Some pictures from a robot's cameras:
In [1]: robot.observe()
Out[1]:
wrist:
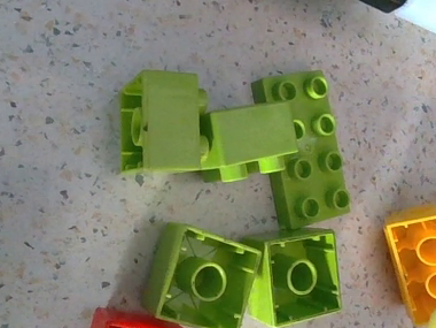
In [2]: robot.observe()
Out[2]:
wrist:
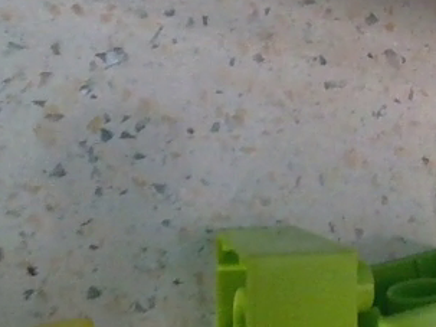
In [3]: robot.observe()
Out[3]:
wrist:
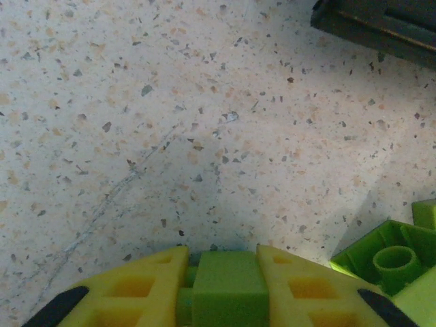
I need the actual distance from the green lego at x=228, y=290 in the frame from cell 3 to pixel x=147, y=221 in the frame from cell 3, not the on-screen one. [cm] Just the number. 4.0
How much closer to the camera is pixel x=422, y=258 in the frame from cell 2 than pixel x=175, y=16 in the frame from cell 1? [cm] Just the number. 5.4
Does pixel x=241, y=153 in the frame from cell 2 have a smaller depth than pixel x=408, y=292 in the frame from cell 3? no
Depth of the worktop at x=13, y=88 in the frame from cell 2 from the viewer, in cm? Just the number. 11.3
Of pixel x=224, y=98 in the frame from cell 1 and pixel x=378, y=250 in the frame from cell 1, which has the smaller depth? pixel x=224, y=98 in the frame from cell 1
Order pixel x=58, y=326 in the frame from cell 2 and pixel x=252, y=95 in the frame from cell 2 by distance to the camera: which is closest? pixel x=58, y=326 in the frame from cell 2
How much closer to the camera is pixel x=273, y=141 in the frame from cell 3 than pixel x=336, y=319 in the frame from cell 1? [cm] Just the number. 10.2
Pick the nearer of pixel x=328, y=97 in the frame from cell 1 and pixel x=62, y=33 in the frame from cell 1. pixel x=62, y=33 in the frame from cell 1
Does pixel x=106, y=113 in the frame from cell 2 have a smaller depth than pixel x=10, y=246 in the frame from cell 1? yes
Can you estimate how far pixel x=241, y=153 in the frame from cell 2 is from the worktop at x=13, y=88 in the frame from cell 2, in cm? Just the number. 4.8
